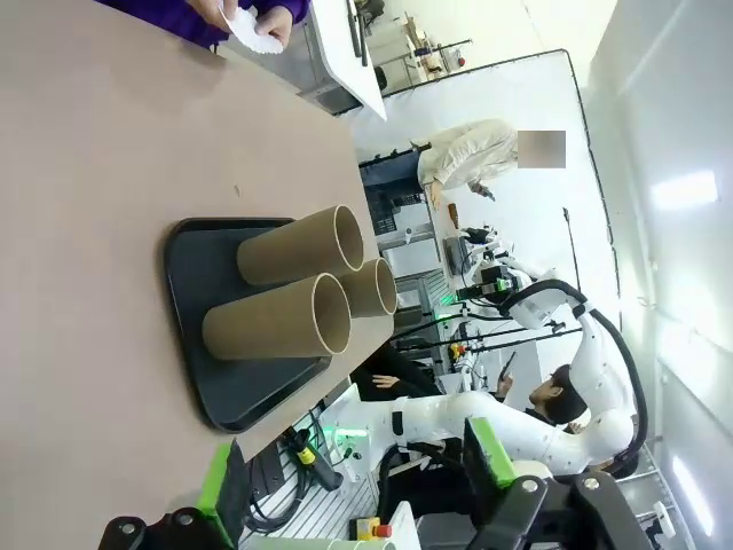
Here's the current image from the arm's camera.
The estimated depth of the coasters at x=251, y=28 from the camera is 504 millimeters.
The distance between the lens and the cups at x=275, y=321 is 406 millimeters.
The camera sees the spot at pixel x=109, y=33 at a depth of 347 millimeters.
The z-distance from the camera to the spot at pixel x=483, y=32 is 3669 millimeters.
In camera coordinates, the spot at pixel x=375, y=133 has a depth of 3335 millimeters.
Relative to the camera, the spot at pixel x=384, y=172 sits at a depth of 2370 millimeters.
